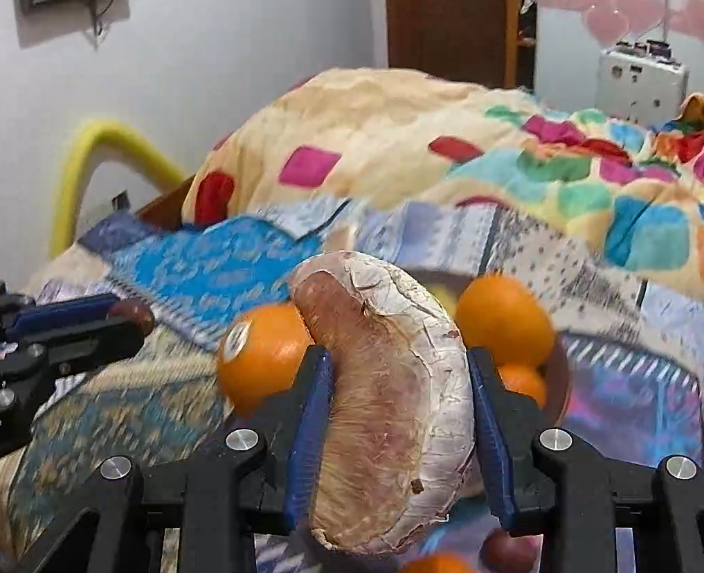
Distance from the spot at pixel column 309, row 90 to the spot at pixel column 329, row 311 in inches? Just the number. Answer: 30.8
Tell me the distance from the viewpoint to the spot at pixel column 632, row 104. I need it in inches. Just the number. Answer: 49.5
Determine the additional camera distance of the spot at pixel column 309, row 90 over the spot at pixel column 467, row 139. I need it in inches. Just the number. Answer: 4.5
Check whether the distance from the camera to the spot at pixel column 329, row 311 exceeds 11 in. Answer: No
From the camera, how far is the spot at pixel column 656, row 303 in inches? Just the number. Answer: 15.3
